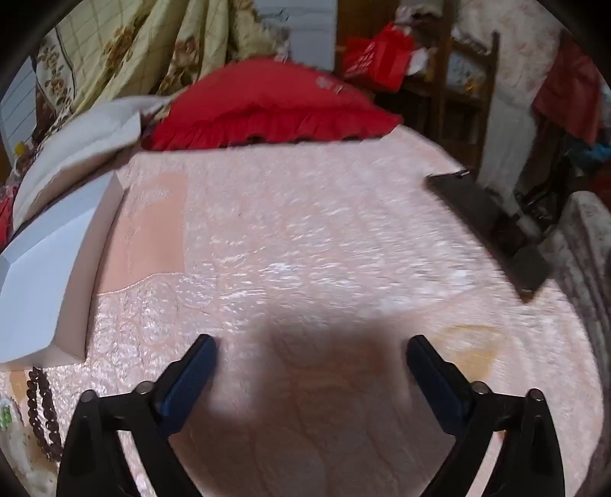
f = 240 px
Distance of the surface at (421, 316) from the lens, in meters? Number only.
0.128

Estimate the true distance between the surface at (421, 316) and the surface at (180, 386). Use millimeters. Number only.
130

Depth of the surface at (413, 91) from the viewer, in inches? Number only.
23.9

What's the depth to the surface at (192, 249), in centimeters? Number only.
15.6

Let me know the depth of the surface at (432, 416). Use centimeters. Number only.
9.3

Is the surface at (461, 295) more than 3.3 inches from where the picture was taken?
Yes.

